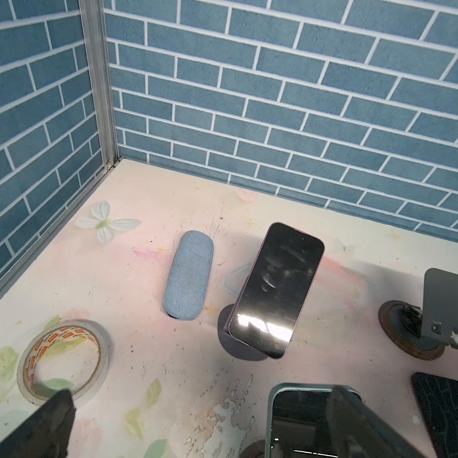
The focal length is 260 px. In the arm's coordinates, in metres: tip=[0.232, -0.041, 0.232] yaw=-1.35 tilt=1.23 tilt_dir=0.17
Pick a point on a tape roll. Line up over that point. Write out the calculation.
Tape roll: pixel (64, 336)
Where the gripper would land: below the image
Error right in the image ≈ -0.137 m
Error up in the image ≈ 0.126 m
Image right, in the arm's axes = (cos(yaw), sin(yaw)) = (cos(-1.35), sin(-1.35)) = (0.219, -0.976)
Image up, in the arm's axes = (-sin(yaw), cos(yaw)) = (0.976, 0.219)
Move = error right * image right + error up * image up = -0.137 * (0.219, -0.976) + 0.126 * (0.976, 0.219) = (0.093, 0.161) m
Target = tip + move = (0.232, -0.041) + (0.093, 0.161) = (0.325, 0.120) m
Length of the move = sqrt(0.093^2 + 0.161^2) = 0.186 m
Lined up before moving (within 0.02 m)? 0.186 >= 0.02, so no
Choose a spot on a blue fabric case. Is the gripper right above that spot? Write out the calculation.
Blue fabric case: pixel (184, 298)
Where the gripper would land: below the image
Error right in the image ≈ 0.012 m
Error up in the image ≈ 0.174 m
Image right, in the arm's axes = (cos(yaw), sin(yaw)) = (cos(-1.35), sin(-1.35)) = (0.219, -0.976)
Image up, in the arm's axes = (-sin(yaw), cos(yaw)) = (0.976, 0.219)
Move = error right * image right + error up * image up = 0.012 * (0.219, -0.976) + 0.174 * (0.976, 0.219) = (0.172, 0.026) m
Target = tip + move = (0.232, -0.041) + (0.172, 0.026) = (0.404, -0.015) m
Length of the move = sqrt(0.172^2 + 0.026^2) = 0.174 m
Lined up (within 0.02 m)? 0.174 >= 0.02, so no
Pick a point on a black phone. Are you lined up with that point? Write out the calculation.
Black phone: pixel (265, 312)
Where the gripper would land: below the image
Error right in the image ≈ 0.106 m
Error up in the image ≈ 0.132 m
Image right, in the arm's axes = (cos(yaw), sin(yaw)) = (cos(-1.35), sin(-1.35)) = (0.219, -0.976)
Image up, in the arm's axes = (-sin(yaw), cos(yaw)) = (0.976, 0.219)
Move = error right * image right + error up * image up = 0.106 * (0.219, -0.976) + 0.132 * (0.976, 0.219) = (0.152, -0.075) m
Target = tip + move = (0.232, -0.041) + (0.152, -0.075) = (0.384, -0.116) m
Length of the move = sqrt(0.152^2 + (-0.075)^2) = 0.169 m
Lined up (within 0.02 m)? 0.169 >= 0.02, so no
